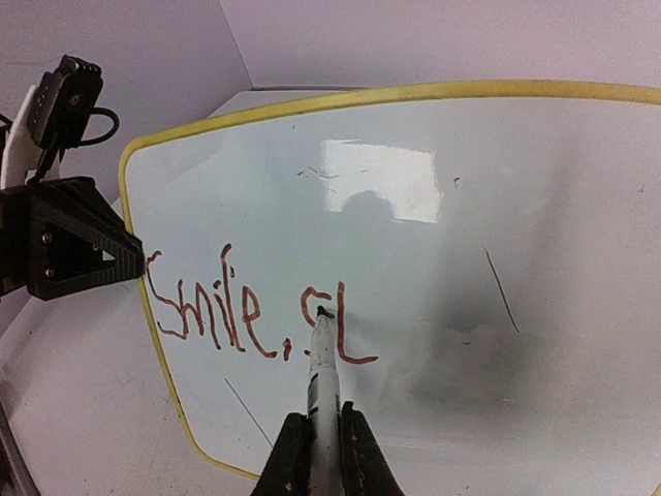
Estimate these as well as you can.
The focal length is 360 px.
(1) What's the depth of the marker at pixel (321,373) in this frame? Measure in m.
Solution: 0.108 meters, roughly.
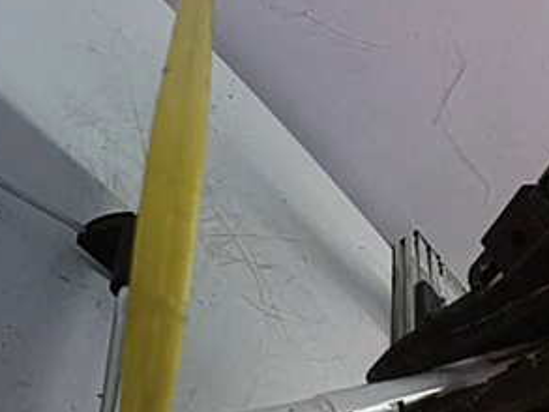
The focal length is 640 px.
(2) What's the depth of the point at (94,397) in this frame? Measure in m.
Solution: 0.294 meters, roughly.
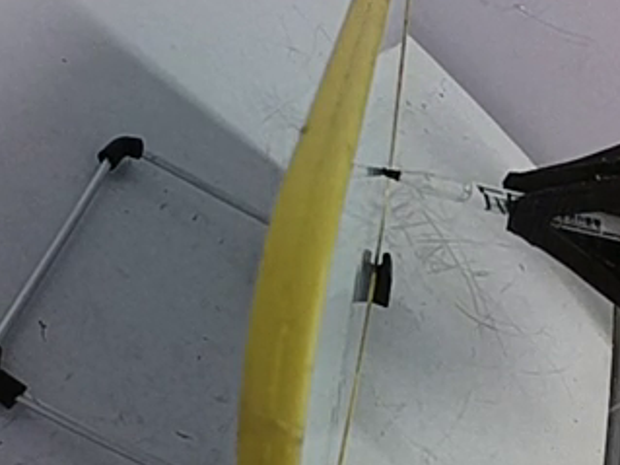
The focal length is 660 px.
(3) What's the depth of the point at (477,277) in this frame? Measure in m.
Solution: 0.485 meters, roughly.
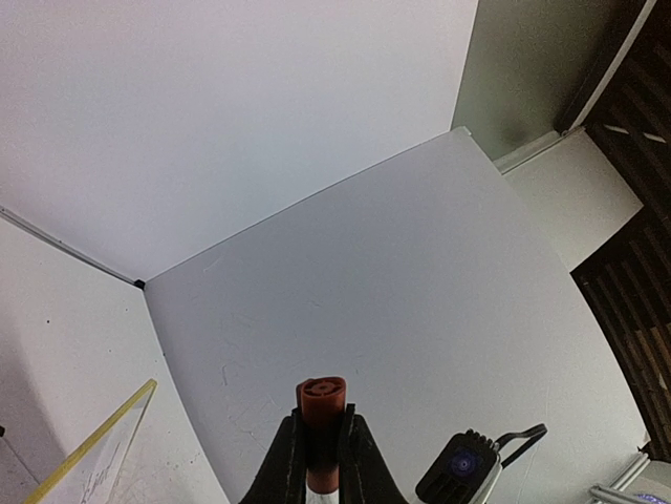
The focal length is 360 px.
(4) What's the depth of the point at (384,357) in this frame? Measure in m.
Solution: 0.752 meters, roughly.
